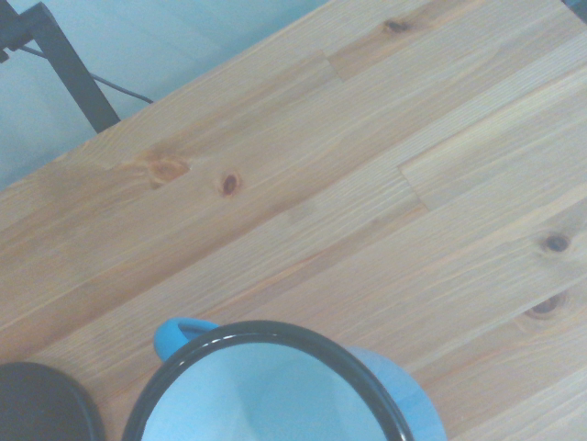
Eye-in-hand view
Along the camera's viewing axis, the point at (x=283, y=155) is 45.6 centimetres out.
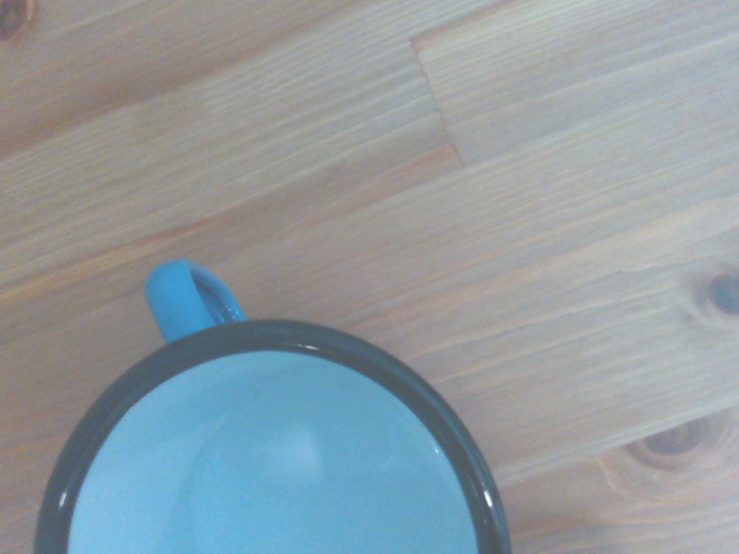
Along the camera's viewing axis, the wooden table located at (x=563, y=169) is 21.9 centimetres out.
